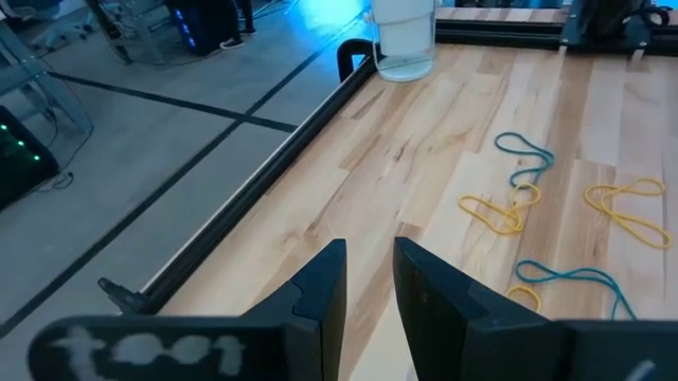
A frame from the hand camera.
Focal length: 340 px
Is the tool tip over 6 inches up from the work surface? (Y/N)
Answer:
Y.
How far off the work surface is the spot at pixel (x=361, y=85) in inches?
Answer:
0.0
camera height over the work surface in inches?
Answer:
13.0
